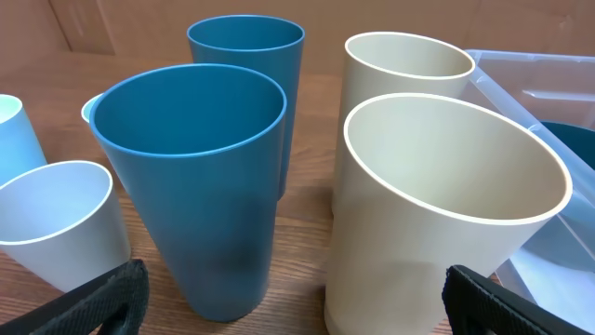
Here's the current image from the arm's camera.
What's the fingertip-to-target distance if the target is the dark blue cup seen at (187, 121)? Roughly is fine. -> 5 inches
